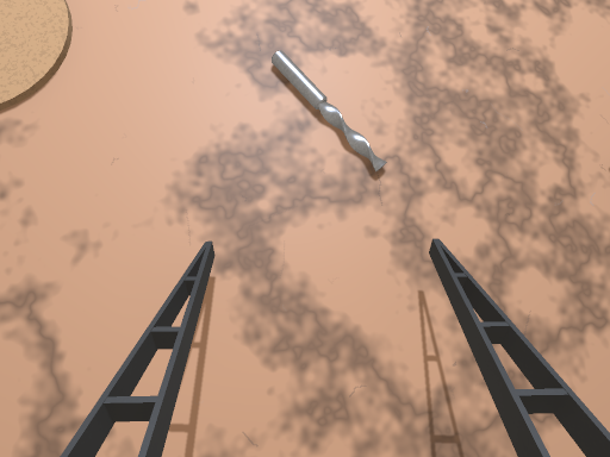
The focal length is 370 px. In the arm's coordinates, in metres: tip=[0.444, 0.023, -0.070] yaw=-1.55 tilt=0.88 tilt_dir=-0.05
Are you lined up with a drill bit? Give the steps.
Drill bit: at (324, 106)
Spot straight below the gripper: (317, 254)
Error right in the picture ~ 0.005 m
Error up in the picture ~ 0.076 m
Picture right, in the arm's axes = (cos(yaw), sin(yaw)) = (cos(-1.55), sin(-1.55)) = (0.021, -1.000)
Picture up, in the arm's axes = (-sin(yaw), cos(yaw)) = (1.000, 0.021)
Move = error right * picture right + error up * picture up = 0.005 * (0.021, -1.000) + 0.076 * (1.000, 0.021) = (0.076, -0.003) m
New position = tip + move = (0.444, 0.023) + (0.076, -0.003) = (0.520, 0.020) m
Length of the move = sqrt(0.076**2 + (-0.003)**2) = 0.076 m
Lined up (within 0.02 m)? 0.076 >= 0.02, so no
